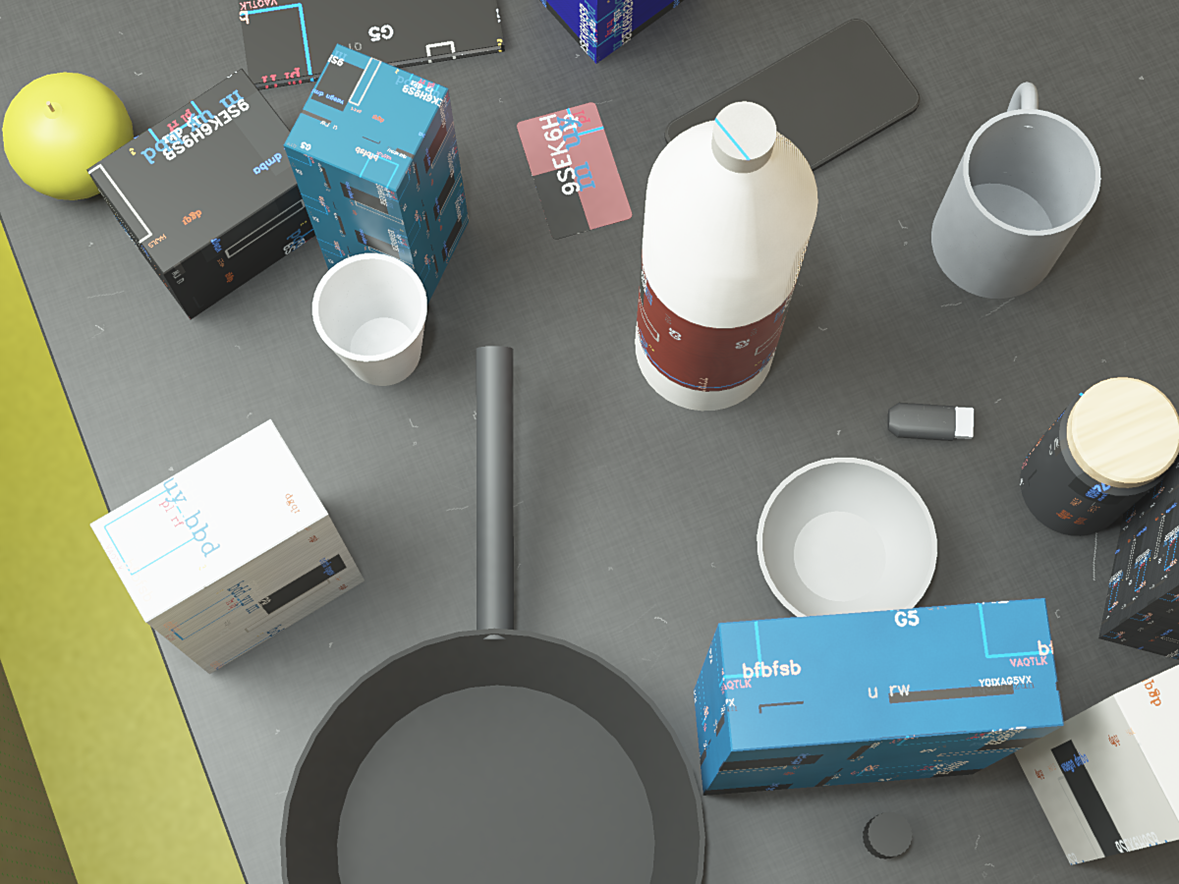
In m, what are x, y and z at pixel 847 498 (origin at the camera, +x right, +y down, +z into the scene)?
(0.158, 0.035, 1.151)

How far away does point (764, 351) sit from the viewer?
43.34 inches

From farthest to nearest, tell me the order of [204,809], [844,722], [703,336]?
1. [204,809]
2. [703,336]
3. [844,722]

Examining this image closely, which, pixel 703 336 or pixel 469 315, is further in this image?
pixel 469 315

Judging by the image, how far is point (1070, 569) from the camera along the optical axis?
3.769 feet

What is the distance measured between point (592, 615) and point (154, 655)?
3.384ft

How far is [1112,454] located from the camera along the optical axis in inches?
40.90

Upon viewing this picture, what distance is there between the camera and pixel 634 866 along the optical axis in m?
1.09

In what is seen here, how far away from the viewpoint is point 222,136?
3.737 feet

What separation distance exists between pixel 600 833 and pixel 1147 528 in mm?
364

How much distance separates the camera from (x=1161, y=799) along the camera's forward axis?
89.9 centimetres

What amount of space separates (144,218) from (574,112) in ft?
0.95

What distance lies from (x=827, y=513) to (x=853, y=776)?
170 mm

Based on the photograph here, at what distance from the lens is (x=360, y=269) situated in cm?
112.9

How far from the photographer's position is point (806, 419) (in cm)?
117.5

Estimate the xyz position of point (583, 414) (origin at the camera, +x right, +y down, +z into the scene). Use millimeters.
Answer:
(-4, -18, 1176)

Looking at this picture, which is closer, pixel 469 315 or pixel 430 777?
pixel 430 777

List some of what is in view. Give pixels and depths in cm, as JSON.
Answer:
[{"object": "bottle", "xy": [721, 256], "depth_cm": 94.4}, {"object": "box", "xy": [229, 550], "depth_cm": 97.5}]
